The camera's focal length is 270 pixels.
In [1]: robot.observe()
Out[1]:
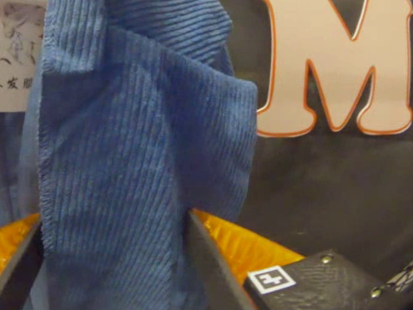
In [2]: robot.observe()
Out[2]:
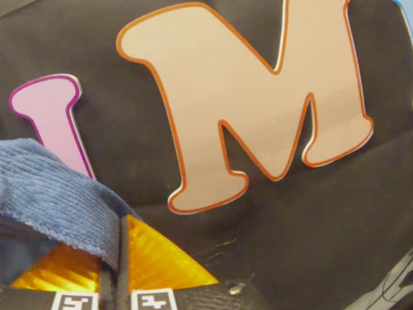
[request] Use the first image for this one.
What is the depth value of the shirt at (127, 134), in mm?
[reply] Close to 102 millimeters.
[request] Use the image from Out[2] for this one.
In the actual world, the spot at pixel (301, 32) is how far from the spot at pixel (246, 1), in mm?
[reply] Around 90 millimeters, point to point.
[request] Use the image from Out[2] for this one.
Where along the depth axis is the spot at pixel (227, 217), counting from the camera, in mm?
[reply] Depth: 402 millimeters.
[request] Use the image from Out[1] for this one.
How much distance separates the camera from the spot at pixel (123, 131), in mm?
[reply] Roughly 101 millimeters.
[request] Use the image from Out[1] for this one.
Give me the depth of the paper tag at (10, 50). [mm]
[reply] The camera is 82 millimeters from the paper tag at (10, 50).
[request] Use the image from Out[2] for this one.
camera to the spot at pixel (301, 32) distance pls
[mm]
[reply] 324 millimeters.
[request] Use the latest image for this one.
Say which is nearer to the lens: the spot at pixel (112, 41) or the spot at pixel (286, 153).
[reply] The spot at pixel (112, 41), I think.
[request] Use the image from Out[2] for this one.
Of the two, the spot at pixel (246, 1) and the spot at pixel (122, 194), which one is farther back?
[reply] The spot at pixel (122, 194) is farther.
